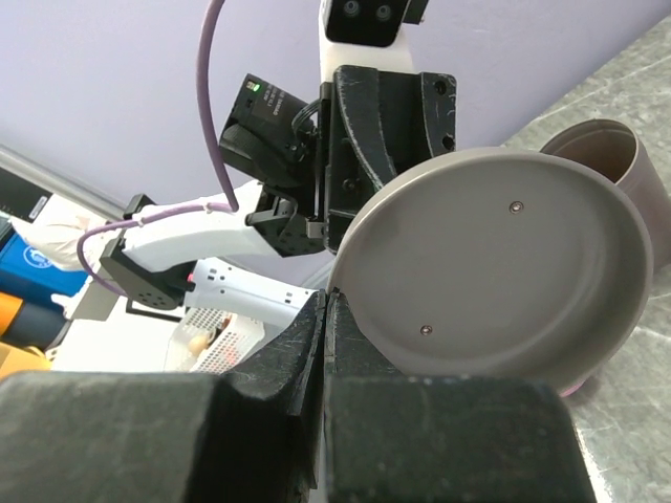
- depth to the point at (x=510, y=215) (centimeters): 15.4
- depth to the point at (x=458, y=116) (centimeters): 71.8
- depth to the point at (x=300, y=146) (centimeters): 29.6
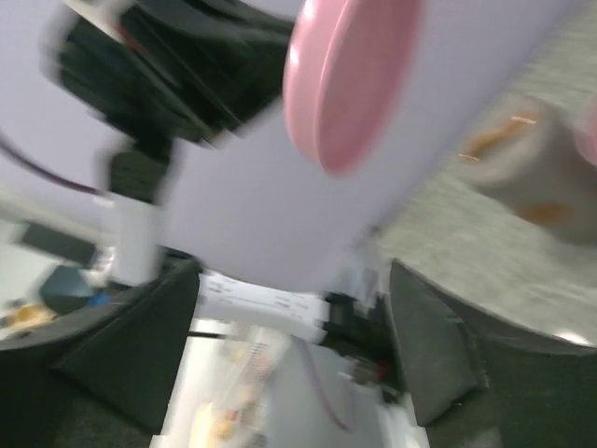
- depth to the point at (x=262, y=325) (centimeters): 55.8
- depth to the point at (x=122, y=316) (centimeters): 8.7
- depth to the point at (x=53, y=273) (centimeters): 245.2
